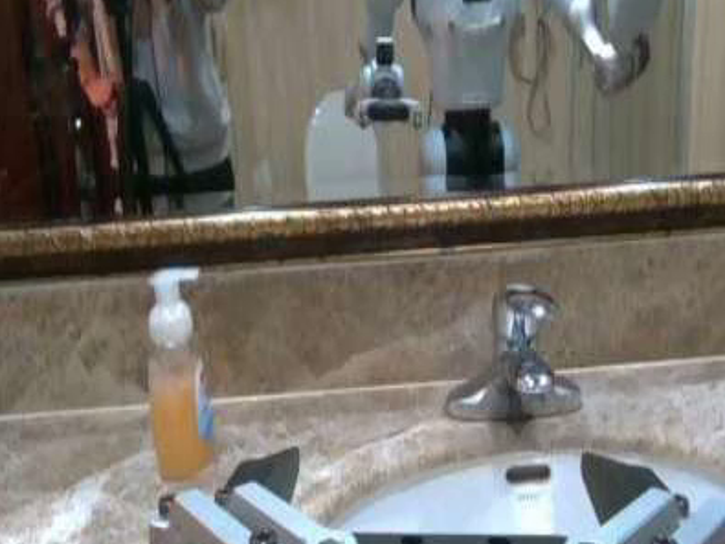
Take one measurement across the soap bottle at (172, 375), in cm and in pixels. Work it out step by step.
Actual size ~ 4.2 cm
Edges: (150, 377), (203, 373)
Size in pixels = sqrt((203 - 150)**2 + (377 - 373)**2) = 53 px
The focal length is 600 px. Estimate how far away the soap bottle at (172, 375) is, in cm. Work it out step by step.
Distance = focal length * actual size / size in pixels = 600 * 4.2 / 53 = 47.5 cm
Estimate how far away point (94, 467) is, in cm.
52.3
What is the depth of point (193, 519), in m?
0.13
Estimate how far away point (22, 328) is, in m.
0.56
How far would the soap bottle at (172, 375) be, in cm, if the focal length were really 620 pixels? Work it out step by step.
Distance = focal length * actual size / size in pixels = 620 * 4.2 / 53 = 49.1 cm
